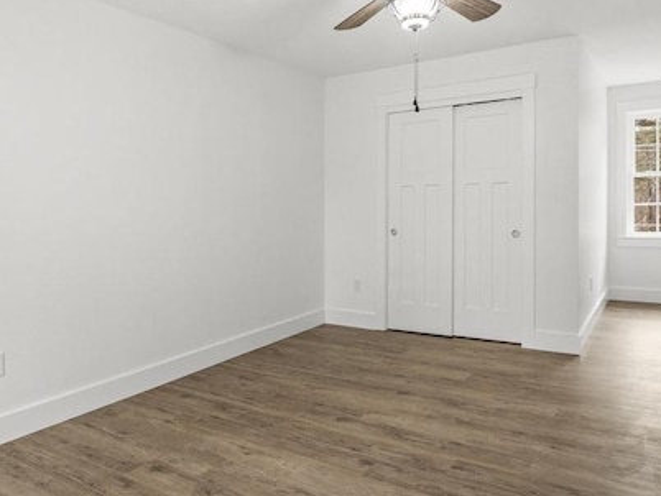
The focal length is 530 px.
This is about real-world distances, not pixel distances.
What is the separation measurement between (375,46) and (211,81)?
1393 mm

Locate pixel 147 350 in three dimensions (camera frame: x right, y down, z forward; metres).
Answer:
(-1.26, 0.70, 3.67)

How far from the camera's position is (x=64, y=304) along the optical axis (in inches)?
124

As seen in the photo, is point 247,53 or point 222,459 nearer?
point 222,459

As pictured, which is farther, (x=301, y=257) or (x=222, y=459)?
(x=301, y=257)

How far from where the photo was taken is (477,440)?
2.79m

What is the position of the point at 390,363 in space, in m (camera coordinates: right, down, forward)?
(0.47, 0.90, 4.19)

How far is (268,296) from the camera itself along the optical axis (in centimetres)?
479

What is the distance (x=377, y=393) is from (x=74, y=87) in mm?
2694

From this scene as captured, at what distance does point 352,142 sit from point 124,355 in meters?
3.02

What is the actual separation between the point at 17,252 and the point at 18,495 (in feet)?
4.09

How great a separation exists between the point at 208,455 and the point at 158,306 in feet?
4.56

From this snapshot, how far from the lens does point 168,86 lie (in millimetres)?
3731

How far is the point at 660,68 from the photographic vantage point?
5.38 meters

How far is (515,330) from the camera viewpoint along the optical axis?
15.2 feet

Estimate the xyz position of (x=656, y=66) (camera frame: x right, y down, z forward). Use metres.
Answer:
(3.32, -1.86, 5.30)

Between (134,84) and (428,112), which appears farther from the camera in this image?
(428,112)

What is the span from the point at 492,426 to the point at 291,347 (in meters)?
2.10

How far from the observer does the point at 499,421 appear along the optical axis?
3.04 metres

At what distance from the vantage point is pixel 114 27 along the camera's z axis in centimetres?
334

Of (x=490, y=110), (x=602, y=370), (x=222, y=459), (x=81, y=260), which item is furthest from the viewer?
(x=490, y=110)

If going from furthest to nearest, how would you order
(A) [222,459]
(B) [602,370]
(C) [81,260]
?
(B) [602,370], (C) [81,260], (A) [222,459]

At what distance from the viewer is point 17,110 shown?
9.40 feet
